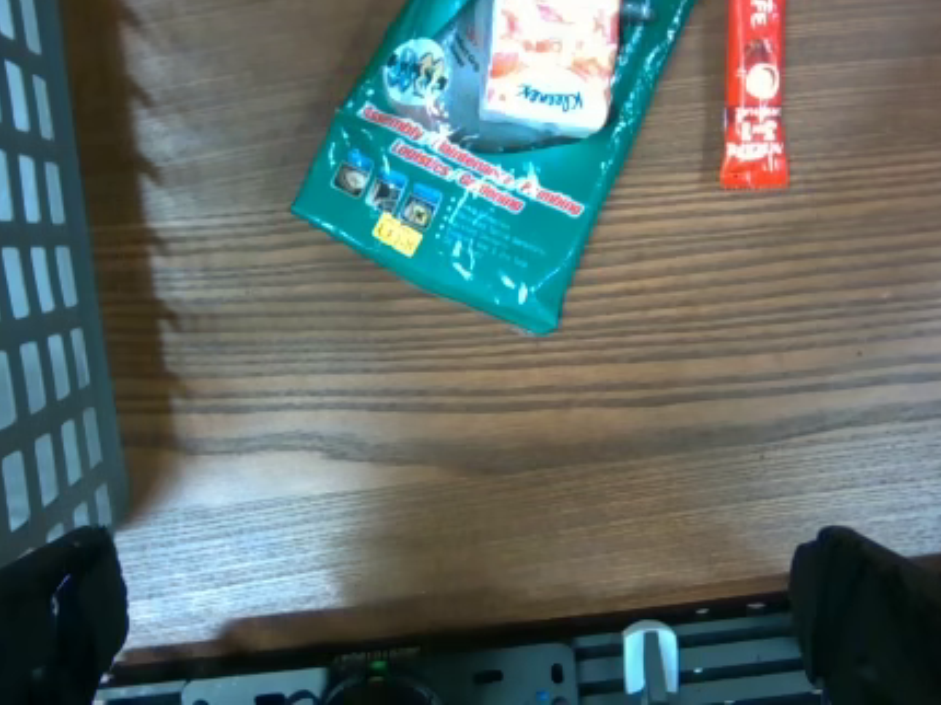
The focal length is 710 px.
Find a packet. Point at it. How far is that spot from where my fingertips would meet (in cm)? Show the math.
Where the fingertips would meet: pixel (460, 564), depth ≈ 9.5 cm
Packet: pixel (489, 117), depth ≈ 31.8 cm
Ahead = object depth − fingertip depth = 31.8 − 9.5 = 22.3 cm
Right of the fingertips ≈ 1.1 cm
Down from the fingertips ≈ -12.1 cm
Total distance = √(ahead² + right² + down²) = √(22.3² + 1.1² + (-12.1)²) = 25.4 cm
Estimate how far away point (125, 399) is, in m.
0.363
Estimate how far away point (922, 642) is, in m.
0.072
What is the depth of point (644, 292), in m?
0.360
